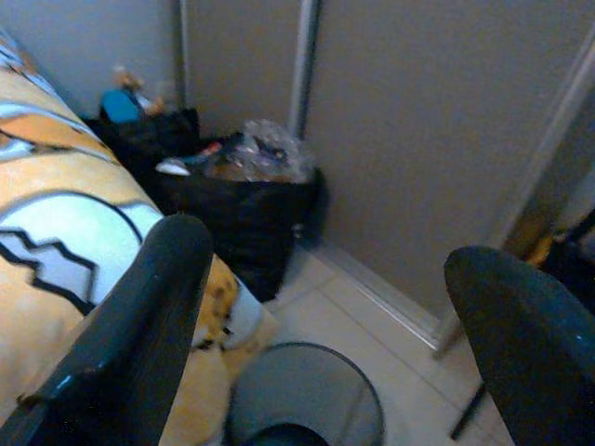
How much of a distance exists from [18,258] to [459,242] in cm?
82.8

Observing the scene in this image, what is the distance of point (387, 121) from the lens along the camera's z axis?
913 millimetres

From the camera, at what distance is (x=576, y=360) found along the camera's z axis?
0.061 m

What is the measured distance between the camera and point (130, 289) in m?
0.069

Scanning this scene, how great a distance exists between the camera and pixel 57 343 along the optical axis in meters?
0.241

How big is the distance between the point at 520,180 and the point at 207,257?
74.8 cm

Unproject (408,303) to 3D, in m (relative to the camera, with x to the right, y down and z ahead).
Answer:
(0.296, 0.218, 1.036)

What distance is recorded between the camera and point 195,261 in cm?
8.7

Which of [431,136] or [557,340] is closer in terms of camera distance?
[557,340]

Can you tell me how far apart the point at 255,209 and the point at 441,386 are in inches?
24.22

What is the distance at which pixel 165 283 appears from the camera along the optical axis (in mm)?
73

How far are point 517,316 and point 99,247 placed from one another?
0.293 meters

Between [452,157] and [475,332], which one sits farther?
[452,157]

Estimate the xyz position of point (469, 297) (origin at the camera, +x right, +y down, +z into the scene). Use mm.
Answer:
(41, 18, 93)

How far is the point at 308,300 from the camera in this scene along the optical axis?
3.500 ft

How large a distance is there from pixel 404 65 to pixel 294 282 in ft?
2.120

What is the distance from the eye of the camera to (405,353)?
3.144ft

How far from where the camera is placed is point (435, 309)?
0.979m

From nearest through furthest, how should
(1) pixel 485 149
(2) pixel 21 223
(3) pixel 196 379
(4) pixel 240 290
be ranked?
(2) pixel 21 223
(3) pixel 196 379
(4) pixel 240 290
(1) pixel 485 149

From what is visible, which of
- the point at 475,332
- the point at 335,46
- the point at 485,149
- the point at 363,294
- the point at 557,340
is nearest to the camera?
the point at 557,340

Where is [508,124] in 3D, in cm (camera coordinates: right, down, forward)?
(39.8, -19.1, 72.2)

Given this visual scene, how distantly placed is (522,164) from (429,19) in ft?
1.139

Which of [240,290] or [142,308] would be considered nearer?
[142,308]
